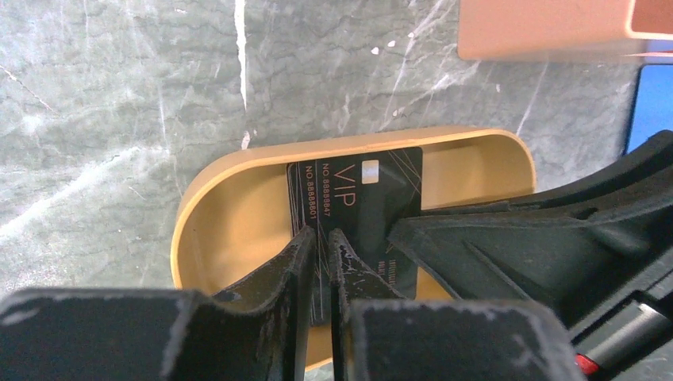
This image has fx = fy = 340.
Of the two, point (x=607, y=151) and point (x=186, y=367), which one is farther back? point (x=607, y=151)
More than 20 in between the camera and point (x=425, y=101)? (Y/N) N
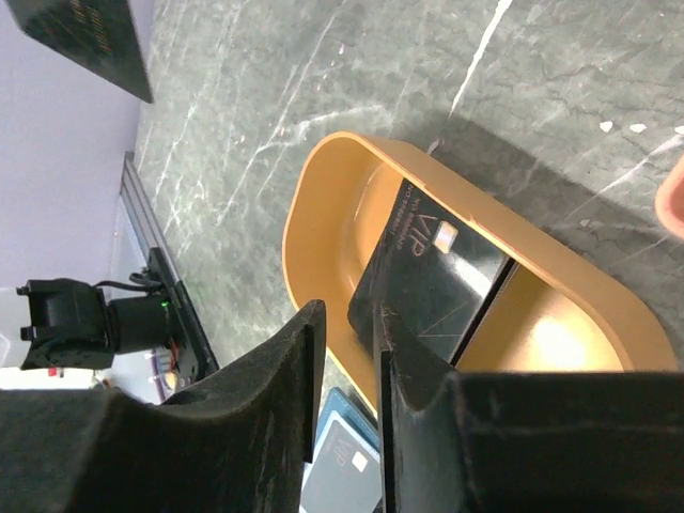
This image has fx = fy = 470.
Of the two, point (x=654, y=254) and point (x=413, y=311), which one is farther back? point (x=413, y=311)
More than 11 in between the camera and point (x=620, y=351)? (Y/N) N
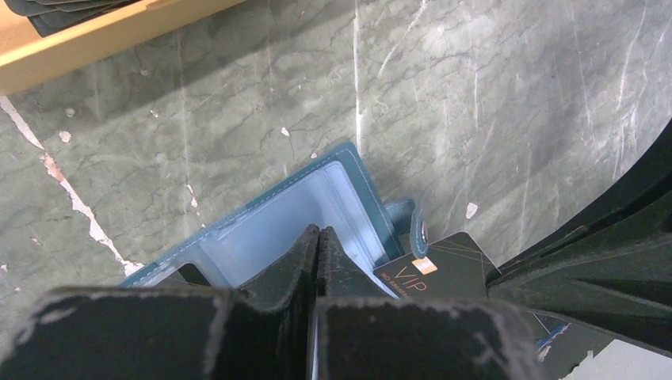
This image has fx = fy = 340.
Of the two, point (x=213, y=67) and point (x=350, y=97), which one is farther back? point (x=350, y=97)
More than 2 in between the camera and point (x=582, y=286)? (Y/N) Y
